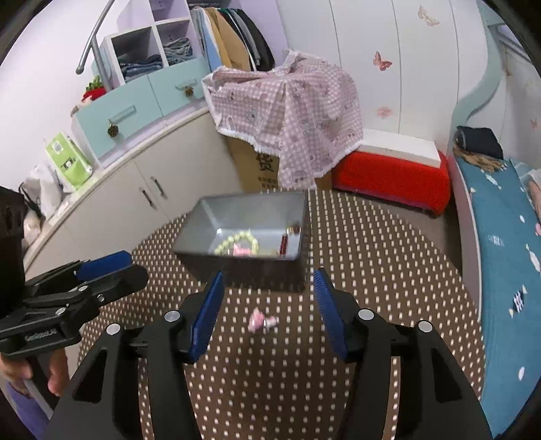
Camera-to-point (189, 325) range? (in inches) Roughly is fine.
3
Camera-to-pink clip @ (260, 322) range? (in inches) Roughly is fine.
8
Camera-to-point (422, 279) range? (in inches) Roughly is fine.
7
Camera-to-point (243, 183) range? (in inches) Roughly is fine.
49
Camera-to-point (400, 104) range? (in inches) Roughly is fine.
39
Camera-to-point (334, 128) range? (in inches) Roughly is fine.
38
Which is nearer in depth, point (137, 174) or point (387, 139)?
point (137, 174)
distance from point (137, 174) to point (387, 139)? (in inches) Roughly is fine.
54
